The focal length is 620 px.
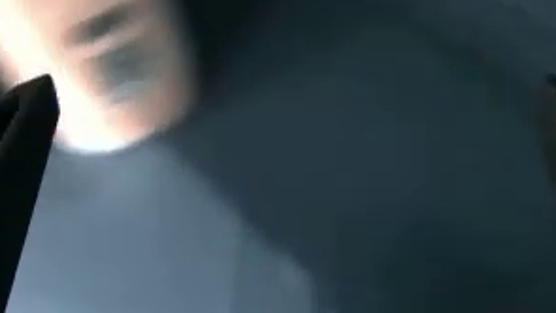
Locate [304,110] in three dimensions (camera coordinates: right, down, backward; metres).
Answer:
(0.013, -0.024, -0.320)

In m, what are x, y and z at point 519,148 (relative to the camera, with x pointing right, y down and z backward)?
(0.115, -0.004, -0.302)

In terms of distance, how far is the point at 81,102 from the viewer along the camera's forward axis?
0.287 meters

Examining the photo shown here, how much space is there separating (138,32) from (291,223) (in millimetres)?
113

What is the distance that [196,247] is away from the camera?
28.9 cm

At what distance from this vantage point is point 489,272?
0.913 ft

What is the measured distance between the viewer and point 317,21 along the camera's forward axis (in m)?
0.344

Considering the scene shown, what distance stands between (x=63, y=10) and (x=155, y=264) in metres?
0.121

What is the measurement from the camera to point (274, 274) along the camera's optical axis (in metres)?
0.281

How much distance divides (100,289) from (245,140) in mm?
99

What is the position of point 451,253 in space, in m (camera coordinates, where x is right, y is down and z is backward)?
(0.077, 0.043, -0.283)

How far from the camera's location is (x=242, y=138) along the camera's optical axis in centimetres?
31.4

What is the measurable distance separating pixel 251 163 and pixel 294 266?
0.056m

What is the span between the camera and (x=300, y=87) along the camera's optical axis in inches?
12.83

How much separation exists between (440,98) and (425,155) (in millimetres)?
33

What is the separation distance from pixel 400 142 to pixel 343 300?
8.3cm

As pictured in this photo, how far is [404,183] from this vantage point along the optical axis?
299 millimetres

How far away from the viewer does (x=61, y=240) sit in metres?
0.294
